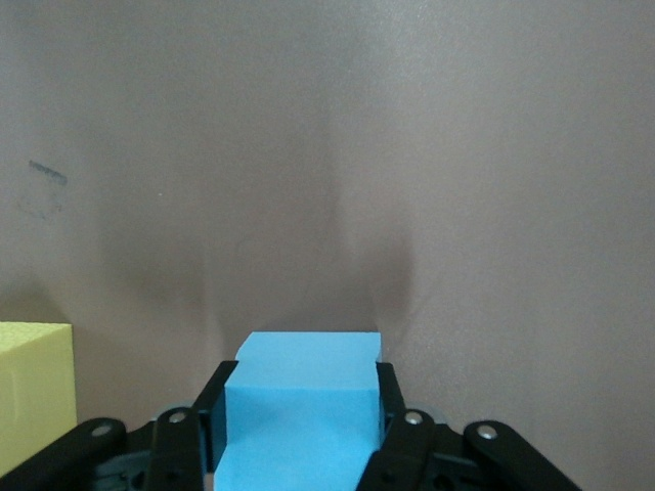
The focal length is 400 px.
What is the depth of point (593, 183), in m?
0.176
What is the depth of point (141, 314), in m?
0.191
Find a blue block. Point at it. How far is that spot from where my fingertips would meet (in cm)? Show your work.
Where the fingertips would meet: at (305, 399), depth ≈ 16.4 cm
Blue block: at (301, 389), depth ≈ 12.7 cm
Ahead = object depth − fingertip depth = 12.7 − 16.4 = -3.7 cm
Right of the fingertips ≈ 0.1 cm
Down from the fingertips ≈ -1.7 cm
Total distance = √(ahead² + right² + down²) = √((-3.7)² + 0.1² + (-1.7)²) = 4.1 cm
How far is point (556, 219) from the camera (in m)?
0.178
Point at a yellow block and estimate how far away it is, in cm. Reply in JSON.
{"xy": [37, 377], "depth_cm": 17.3}
